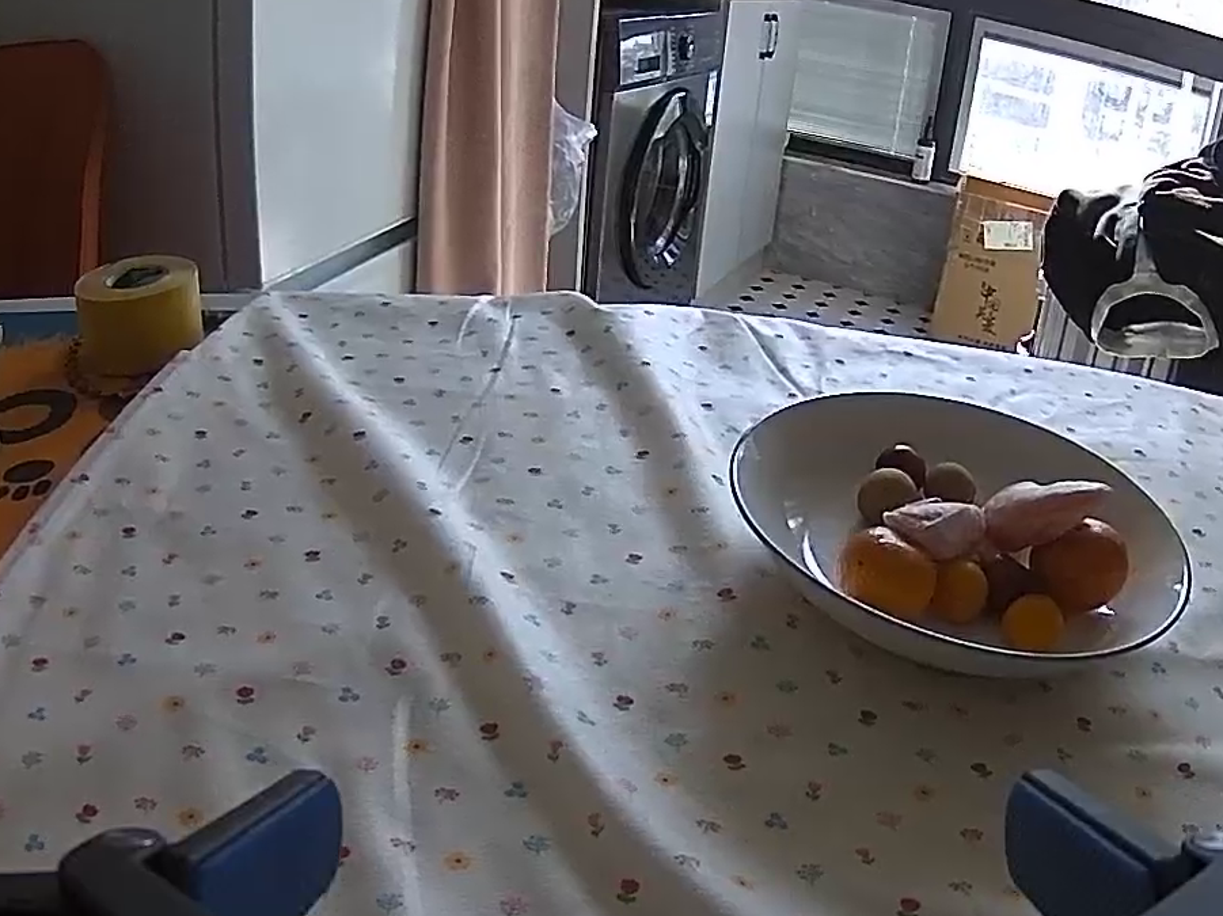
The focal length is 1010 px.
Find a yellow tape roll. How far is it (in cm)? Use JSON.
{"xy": [141, 316], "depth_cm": 52.4}
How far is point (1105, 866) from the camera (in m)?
0.105
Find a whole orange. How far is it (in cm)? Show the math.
Pixel: (880, 567)
Endpoints: (843, 550), (933, 594)
Apparent size = √((933 − 843)² + (594 − 550)²) = 100 px
Physical size ≈ 3.9 cm
Depth = focal length × physical size ÷ apparent size = 1010 × 3.9 ÷ 100 = 39.4 cm
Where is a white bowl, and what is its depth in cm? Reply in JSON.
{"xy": [797, 470], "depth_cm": 46.3}
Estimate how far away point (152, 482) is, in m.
0.429
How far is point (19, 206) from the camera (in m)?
0.910
